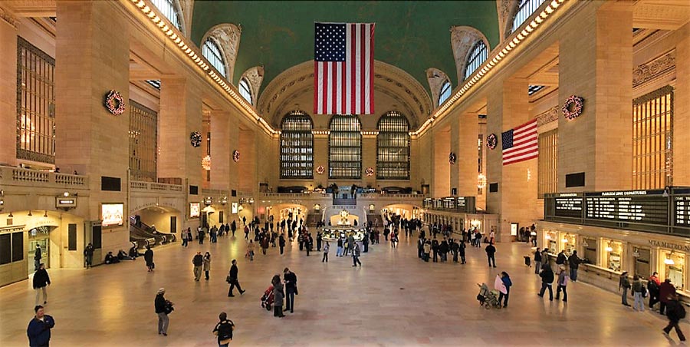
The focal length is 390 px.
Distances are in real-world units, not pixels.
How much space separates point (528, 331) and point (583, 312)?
2.43 m

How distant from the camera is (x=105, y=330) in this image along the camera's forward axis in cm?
827

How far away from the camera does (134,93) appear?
107 ft

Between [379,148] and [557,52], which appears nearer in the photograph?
[557,52]

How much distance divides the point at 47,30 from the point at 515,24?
2680cm

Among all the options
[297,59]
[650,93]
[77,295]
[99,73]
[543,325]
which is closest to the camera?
[543,325]

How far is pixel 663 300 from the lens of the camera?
9.05 metres

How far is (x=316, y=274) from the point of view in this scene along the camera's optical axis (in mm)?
14289

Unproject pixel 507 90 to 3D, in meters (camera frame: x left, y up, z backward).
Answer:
(-10.60, 5.36, -25.64)

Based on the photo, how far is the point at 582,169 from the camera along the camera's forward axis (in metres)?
16.6

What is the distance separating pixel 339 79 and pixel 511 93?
498 inches

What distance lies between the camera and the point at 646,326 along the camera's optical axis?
8664 millimetres

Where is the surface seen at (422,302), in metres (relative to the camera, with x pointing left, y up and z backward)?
(-2.05, -3.44, -10.51)

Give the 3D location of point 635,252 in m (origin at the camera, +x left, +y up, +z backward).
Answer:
(-8.58, -2.32, -11.66)

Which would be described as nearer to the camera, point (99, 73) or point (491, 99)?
point (99, 73)

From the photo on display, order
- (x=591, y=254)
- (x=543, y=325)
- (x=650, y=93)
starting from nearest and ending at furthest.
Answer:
(x=543, y=325)
(x=591, y=254)
(x=650, y=93)

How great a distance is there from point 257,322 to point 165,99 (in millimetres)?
20726

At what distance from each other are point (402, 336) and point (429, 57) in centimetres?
3257

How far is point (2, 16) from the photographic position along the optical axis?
56.9ft

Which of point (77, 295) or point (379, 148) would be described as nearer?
point (77, 295)

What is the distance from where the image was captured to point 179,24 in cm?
2491

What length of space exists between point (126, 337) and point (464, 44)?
31542 millimetres

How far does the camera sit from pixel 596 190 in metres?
15.6
